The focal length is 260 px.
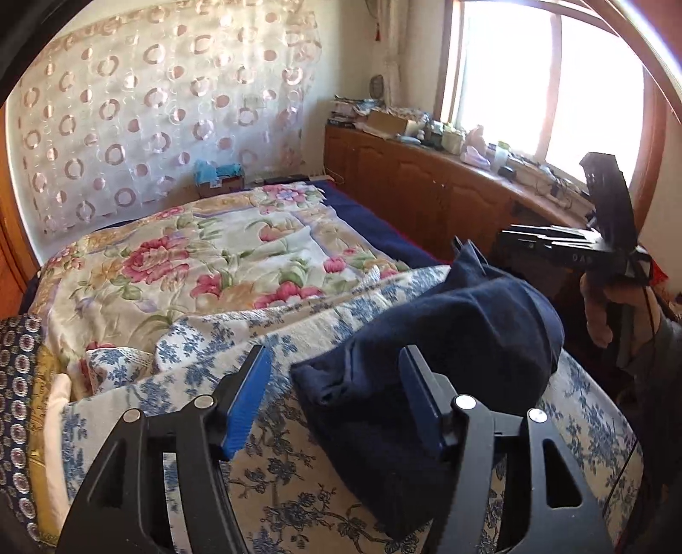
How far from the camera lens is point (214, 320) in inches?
19.66

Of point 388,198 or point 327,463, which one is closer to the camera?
point 327,463

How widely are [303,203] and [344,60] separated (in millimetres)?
1477

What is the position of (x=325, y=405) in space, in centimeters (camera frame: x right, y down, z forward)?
(-0.6, 7.7, 15.9)

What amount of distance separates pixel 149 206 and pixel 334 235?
4.570ft

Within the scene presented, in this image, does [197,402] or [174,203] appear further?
[174,203]

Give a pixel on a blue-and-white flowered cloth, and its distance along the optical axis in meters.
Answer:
(273, 477), 0.143 meters

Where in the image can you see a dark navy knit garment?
(448, 333)

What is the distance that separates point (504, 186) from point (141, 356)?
1441mm

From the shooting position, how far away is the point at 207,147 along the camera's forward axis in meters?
1.43

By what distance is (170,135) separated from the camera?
122.4cm

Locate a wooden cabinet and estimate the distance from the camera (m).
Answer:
(426,183), 1.297 m

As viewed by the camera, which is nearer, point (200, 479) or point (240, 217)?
point (200, 479)

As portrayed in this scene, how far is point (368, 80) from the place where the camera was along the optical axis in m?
1.70

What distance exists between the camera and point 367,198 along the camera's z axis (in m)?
1.74

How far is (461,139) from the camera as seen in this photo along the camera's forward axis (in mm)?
1239

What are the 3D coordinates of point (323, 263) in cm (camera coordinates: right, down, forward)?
(-3.1, -6.7, 75.8)

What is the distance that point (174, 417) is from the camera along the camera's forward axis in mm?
68

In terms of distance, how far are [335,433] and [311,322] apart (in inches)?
4.71

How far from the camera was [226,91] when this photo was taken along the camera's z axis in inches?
49.03
